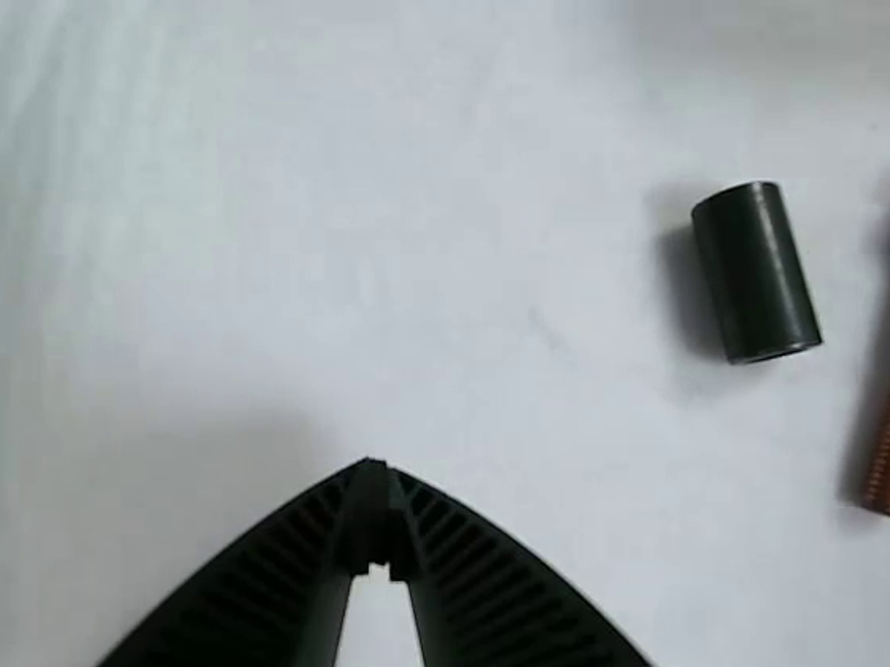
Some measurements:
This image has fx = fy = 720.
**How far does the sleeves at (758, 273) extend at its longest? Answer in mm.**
35

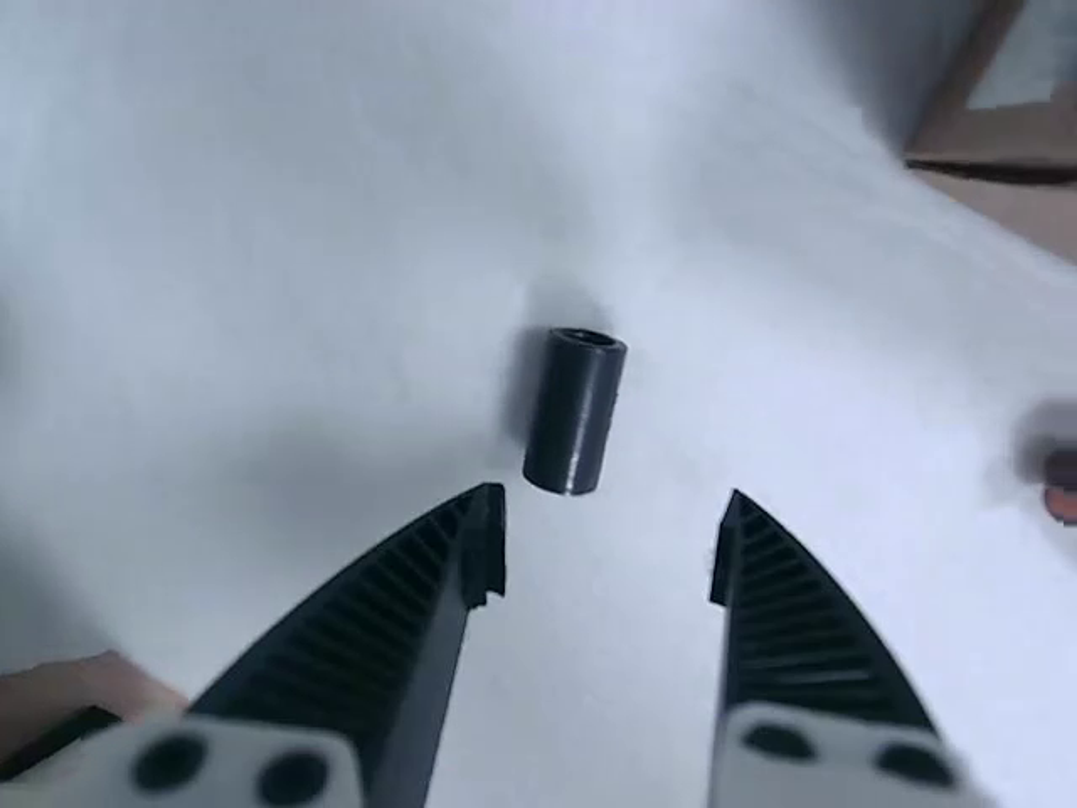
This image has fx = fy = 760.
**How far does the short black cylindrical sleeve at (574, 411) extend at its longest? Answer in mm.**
36

